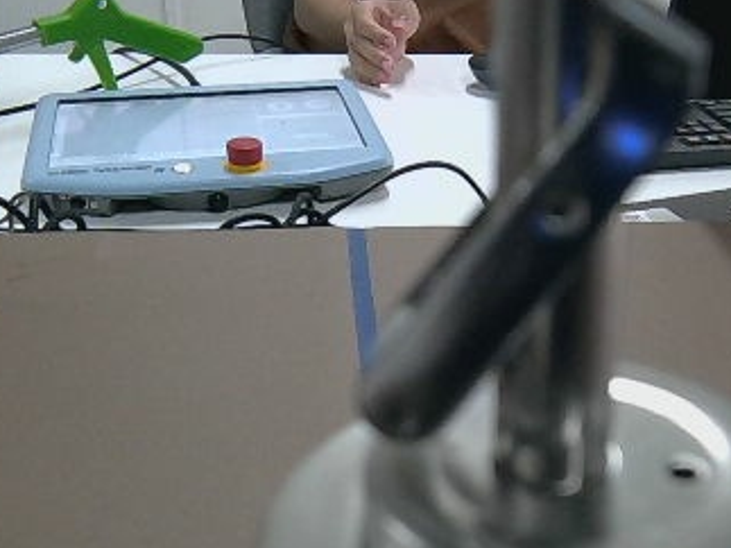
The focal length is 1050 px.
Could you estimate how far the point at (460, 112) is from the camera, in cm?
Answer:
about 109.0 centimeters
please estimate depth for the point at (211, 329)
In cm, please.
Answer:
about 50.2 centimeters
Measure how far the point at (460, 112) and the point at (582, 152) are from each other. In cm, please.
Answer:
about 96.9 centimeters
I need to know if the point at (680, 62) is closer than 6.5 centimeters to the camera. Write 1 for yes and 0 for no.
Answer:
0
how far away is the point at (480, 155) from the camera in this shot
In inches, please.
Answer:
about 38.6 inches
